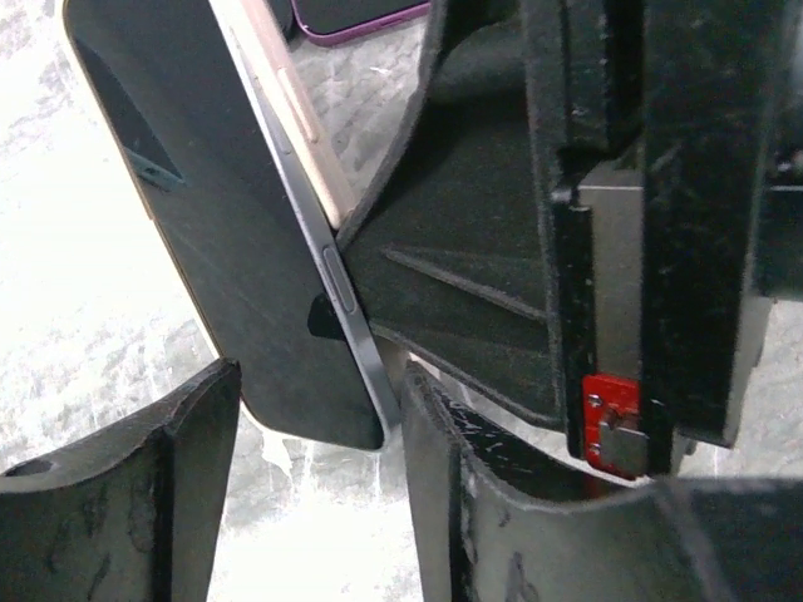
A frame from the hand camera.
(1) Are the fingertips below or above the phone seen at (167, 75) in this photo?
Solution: Below.
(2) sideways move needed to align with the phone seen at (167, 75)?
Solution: 3.6 cm left.
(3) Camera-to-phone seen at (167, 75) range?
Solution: 13.0 cm.
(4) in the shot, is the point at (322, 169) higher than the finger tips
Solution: Yes.
